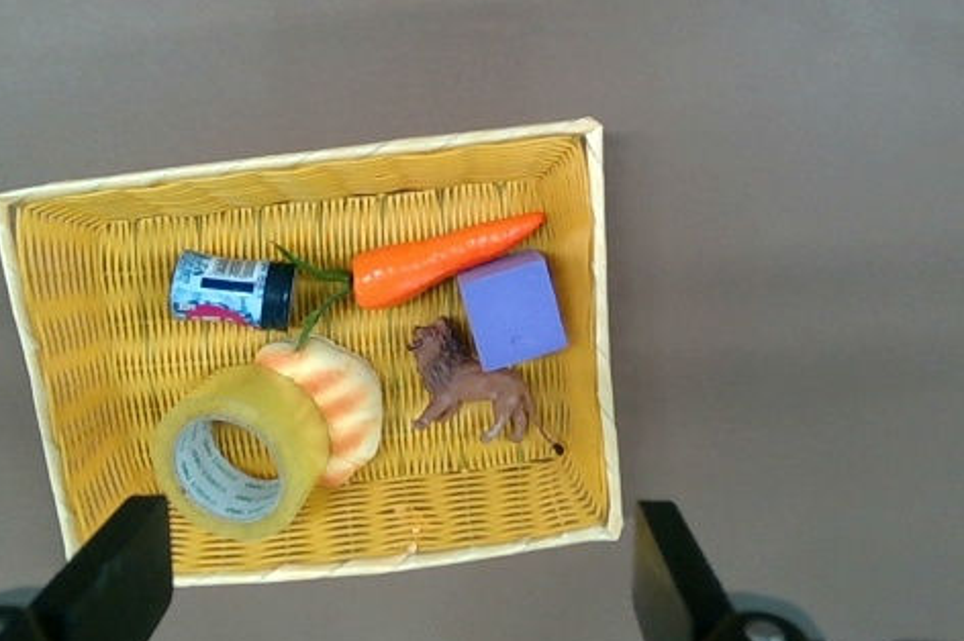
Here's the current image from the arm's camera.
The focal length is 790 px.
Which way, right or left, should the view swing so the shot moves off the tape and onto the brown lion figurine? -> Right
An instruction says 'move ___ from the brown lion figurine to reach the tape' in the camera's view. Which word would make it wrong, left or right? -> Right
